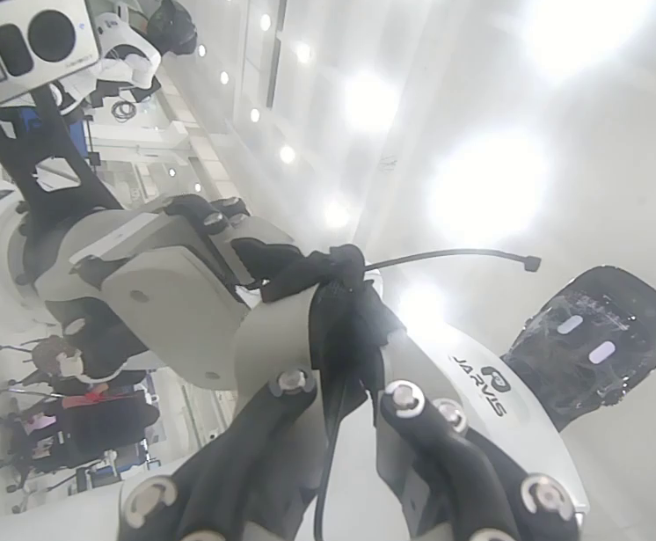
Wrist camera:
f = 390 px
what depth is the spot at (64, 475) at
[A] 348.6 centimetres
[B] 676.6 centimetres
A
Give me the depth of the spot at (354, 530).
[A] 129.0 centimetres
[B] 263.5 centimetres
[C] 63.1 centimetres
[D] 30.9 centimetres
D
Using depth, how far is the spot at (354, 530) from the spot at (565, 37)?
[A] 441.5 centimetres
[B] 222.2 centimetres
A
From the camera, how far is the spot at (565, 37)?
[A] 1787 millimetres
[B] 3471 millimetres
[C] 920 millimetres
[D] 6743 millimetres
B
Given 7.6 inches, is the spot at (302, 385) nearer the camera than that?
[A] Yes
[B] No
A
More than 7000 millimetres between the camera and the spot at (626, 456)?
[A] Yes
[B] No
B
